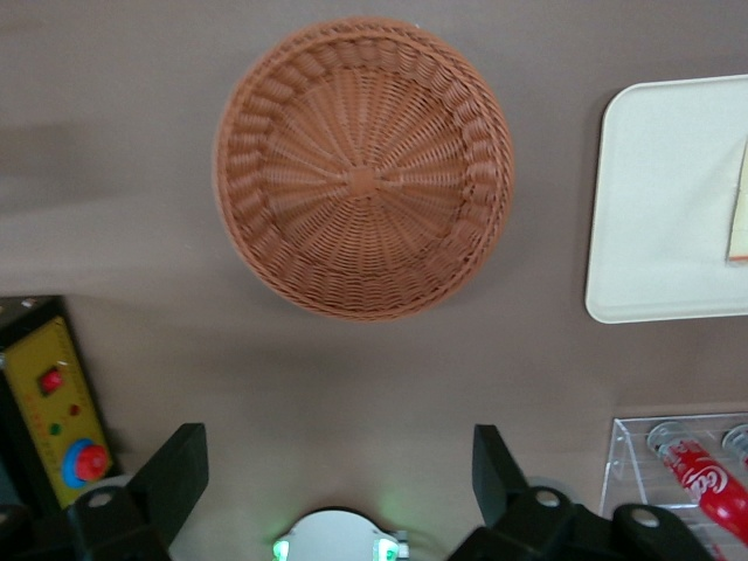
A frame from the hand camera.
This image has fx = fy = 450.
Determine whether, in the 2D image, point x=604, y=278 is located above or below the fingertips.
above
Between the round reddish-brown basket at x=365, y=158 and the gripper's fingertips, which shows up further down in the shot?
the gripper's fingertips
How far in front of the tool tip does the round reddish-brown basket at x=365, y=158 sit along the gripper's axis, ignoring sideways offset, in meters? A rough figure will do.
0.34 meters
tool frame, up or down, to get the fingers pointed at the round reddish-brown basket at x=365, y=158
up
